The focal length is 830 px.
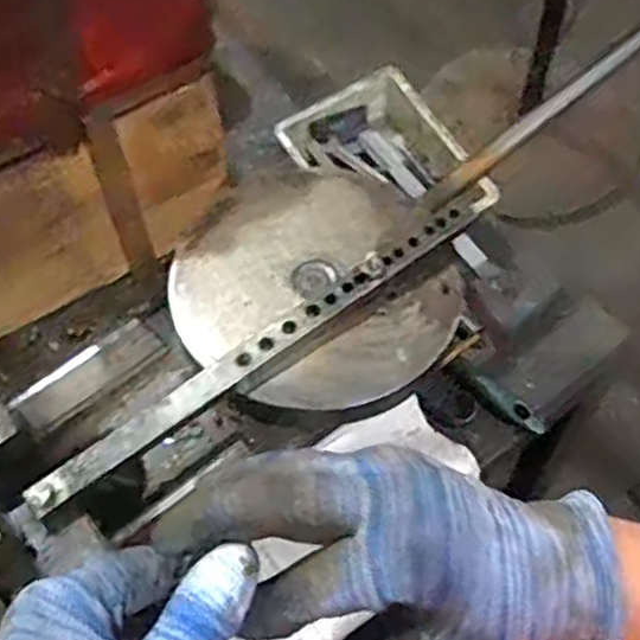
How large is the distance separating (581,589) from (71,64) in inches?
17.77

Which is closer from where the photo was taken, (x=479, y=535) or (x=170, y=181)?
(x=479, y=535)

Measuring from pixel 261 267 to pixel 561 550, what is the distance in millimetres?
329

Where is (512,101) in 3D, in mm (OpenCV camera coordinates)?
(400, -442, 1852)

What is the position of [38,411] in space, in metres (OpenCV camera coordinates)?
(-0.183, 0.060, 0.534)

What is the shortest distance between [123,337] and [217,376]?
0.09 m

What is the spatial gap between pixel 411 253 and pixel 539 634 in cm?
32.4

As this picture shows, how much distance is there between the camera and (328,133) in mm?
789

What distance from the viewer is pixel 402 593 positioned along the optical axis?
245 millimetres

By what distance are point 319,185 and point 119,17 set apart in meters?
0.16

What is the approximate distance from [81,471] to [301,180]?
10.00 inches

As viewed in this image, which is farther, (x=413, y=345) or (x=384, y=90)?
(x=384, y=90)

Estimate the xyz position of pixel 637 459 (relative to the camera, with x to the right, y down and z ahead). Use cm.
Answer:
(50.4, 22.3, 130.9)

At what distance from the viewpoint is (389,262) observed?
0.55 m

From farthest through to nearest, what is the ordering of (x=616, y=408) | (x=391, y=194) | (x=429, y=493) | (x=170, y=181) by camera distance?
(x=616, y=408) → (x=170, y=181) → (x=391, y=194) → (x=429, y=493)

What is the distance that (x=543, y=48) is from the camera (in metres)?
1.77

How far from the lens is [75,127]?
59.0 cm

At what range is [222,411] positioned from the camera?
1.787 feet

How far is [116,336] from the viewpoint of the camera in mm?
557

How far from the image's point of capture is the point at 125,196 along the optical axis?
659 millimetres

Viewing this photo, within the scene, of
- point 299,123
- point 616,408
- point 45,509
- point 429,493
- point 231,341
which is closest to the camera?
point 429,493

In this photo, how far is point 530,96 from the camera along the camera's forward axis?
1845mm

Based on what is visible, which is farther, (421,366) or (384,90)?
(384,90)
